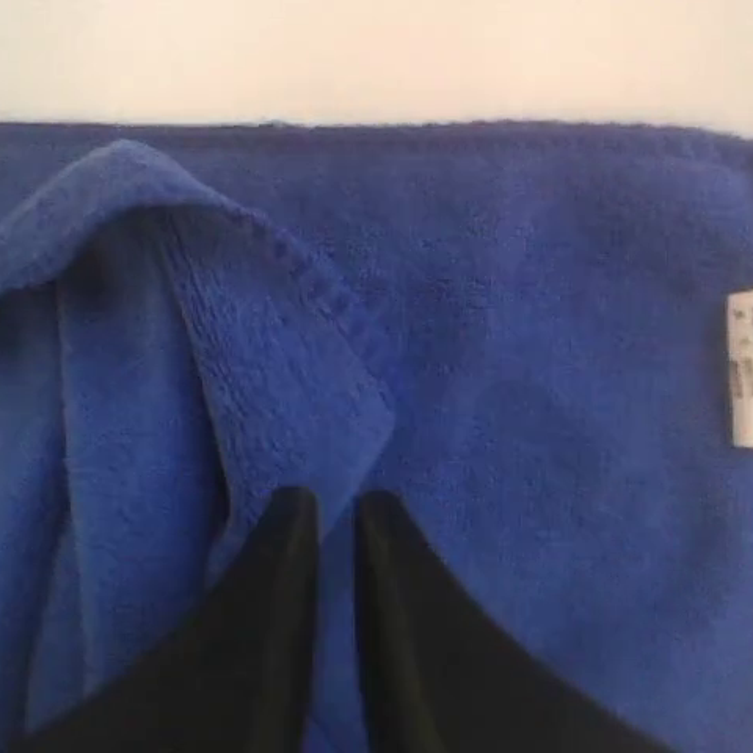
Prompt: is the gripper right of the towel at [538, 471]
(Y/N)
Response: N.

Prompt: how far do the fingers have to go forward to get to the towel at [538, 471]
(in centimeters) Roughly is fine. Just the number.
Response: 2

